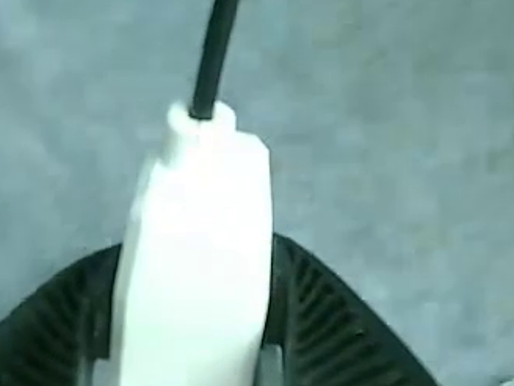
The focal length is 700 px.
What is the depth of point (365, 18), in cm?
18.2
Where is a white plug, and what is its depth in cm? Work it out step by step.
Pixel: (201, 203)
Endpoints: (116, 280), (269, 299)
Size in the image = √((269 - 116)² + (299 - 280)²) = 154 px
Real size ≈ 2.4 cm
Distance from the camera = focal length × real size / size in the image = 700 × 2.4 / 154 = 10.9 cm
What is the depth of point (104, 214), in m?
0.181
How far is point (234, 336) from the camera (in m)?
0.112
